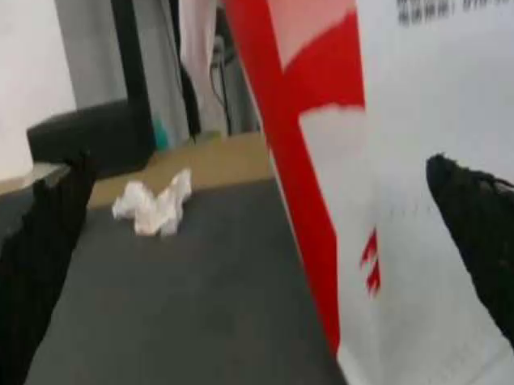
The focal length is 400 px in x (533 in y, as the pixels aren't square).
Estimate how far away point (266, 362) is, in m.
0.275
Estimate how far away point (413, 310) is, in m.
0.175
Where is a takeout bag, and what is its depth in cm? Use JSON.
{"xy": [420, 77], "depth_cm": 15.9}
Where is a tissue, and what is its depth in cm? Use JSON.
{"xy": [155, 205], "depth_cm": 50.4}
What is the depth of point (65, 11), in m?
0.866
